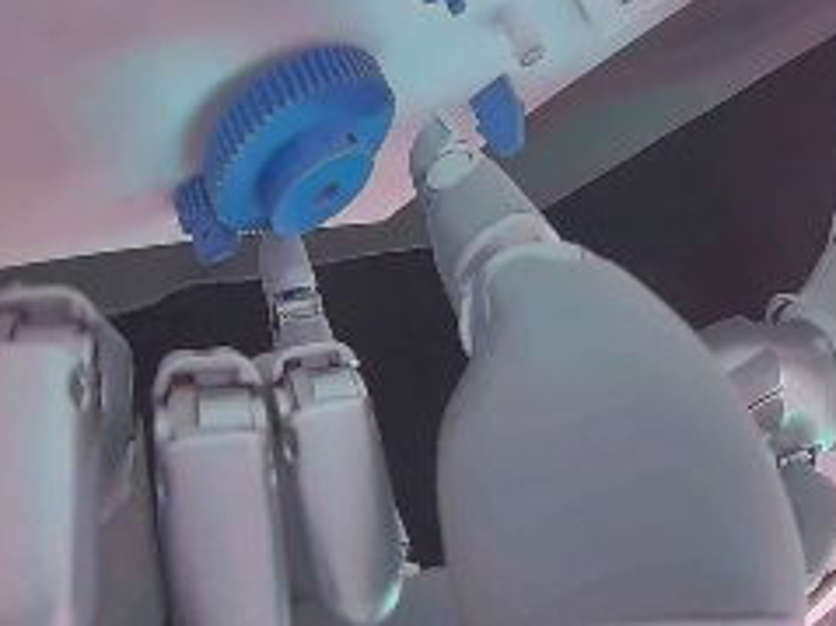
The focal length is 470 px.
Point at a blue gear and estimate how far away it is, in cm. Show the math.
Location: (299, 145)
Endpoints: (222, 222), (375, 68)
Size in pixels = √((375 − 222)² + (222 − 68)²) = 217 px
True size ≈ 5.9 cm
Distance = focal length × true size / size in pixels = 470 × 5.9 / 217 = 12.8 cm
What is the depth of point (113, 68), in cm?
8.5
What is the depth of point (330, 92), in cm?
11.9
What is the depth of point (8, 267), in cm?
12.4
